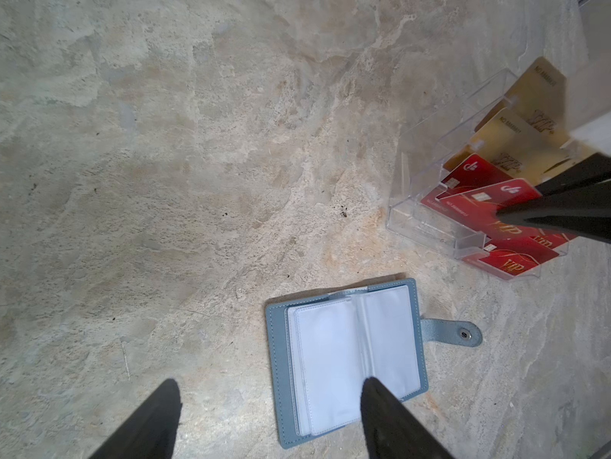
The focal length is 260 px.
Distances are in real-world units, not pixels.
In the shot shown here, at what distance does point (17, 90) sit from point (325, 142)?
0.234m

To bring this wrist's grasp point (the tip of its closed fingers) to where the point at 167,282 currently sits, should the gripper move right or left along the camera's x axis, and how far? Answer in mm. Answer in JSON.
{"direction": "left", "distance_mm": 86}

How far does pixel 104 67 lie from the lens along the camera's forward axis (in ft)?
0.571

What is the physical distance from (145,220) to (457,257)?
324 millimetres

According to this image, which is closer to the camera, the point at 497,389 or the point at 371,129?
the point at 371,129

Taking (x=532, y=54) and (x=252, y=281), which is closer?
(x=252, y=281)

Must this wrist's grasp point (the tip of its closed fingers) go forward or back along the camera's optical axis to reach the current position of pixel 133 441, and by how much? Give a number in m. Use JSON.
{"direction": "back", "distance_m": 0.034}

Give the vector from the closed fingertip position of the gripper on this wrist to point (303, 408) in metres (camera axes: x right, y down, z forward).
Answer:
(0.012, 0.077, 0.108)

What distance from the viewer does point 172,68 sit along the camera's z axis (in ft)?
0.648

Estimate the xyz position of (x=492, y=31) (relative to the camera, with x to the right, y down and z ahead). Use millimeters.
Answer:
(263, -265, 428)

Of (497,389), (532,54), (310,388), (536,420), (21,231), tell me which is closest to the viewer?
(21,231)

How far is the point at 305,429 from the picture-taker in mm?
197

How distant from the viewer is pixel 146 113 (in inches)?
7.19

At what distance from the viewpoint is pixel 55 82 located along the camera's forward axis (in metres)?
0.158

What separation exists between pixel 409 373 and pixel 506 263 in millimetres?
171

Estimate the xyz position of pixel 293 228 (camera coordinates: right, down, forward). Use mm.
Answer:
(-13, 0, 227)

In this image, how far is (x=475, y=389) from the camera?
0.305 meters

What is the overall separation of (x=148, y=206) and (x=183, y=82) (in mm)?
99

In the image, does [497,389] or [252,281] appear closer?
[252,281]

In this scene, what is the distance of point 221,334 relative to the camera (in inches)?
7.26

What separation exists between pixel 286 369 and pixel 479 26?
498 mm

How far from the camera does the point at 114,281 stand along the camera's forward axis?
15.6 centimetres

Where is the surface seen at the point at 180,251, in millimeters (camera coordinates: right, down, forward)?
(-94, 15, 179)

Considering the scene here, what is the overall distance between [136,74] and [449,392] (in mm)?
403

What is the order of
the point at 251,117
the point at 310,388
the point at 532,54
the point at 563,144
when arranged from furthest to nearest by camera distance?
the point at 532,54 → the point at 563,144 → the point at 251,117 → the point at 310,388

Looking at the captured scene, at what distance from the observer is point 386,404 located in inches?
3.04

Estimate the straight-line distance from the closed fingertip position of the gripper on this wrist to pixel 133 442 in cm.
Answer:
4.5
